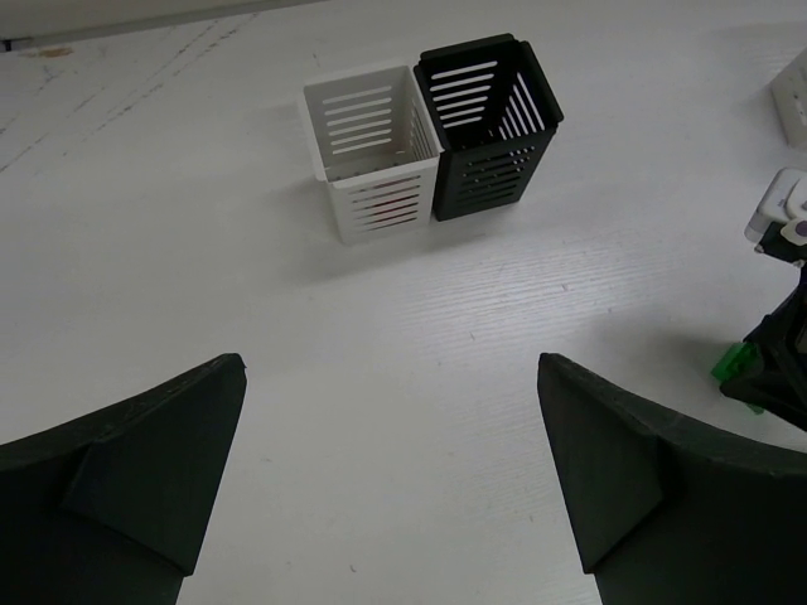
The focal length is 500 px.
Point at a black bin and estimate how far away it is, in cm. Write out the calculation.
Location: (492, 103)
Edge pixels: (481, 40), (504, 205)
Size in pixels = sqrt((504 - 481)^2 + (205 - 40)^2) = 167 px
Actual size ≈ 12.7 cm
Depth = focal length * actual size / size in pixels = 500 * 12.7 / 167 = 38.0 cm
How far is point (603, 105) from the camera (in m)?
0.457
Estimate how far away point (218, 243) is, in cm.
40.9
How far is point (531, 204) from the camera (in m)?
0.427
